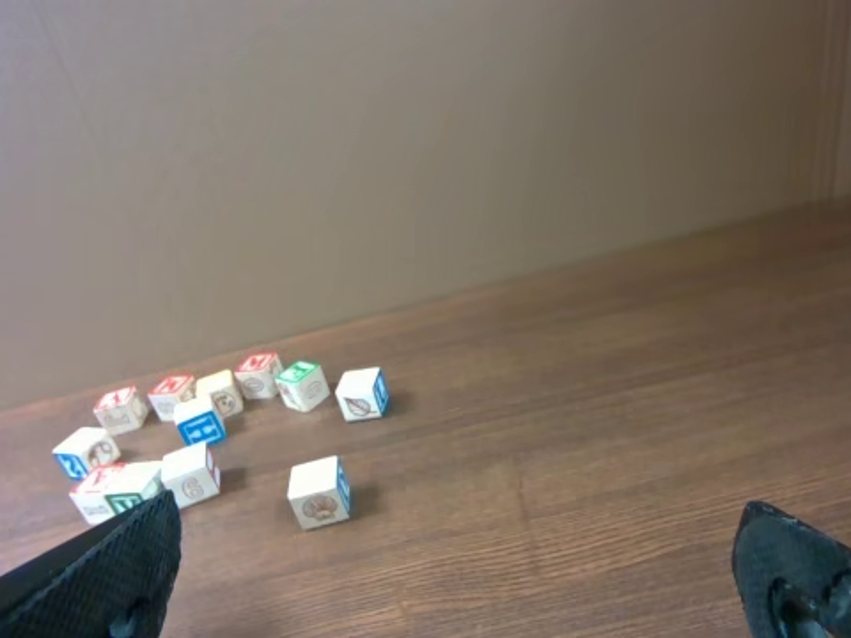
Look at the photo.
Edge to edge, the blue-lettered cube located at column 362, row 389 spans 4 cm.
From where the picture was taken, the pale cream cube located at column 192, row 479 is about 40 cm away.
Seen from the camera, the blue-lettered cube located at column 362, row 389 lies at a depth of 44 cm.
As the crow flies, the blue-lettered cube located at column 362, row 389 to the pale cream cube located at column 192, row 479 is 13 cm.
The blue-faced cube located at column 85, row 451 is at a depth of 45 cm.
